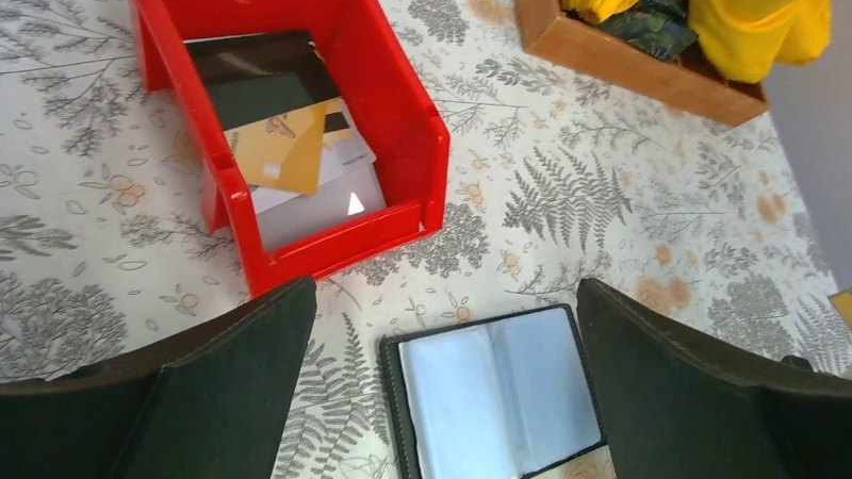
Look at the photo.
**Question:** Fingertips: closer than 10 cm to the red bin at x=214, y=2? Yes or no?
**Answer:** No

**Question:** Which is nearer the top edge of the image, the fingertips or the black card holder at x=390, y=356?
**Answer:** The fingertips

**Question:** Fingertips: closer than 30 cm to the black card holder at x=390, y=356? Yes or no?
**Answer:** Yes

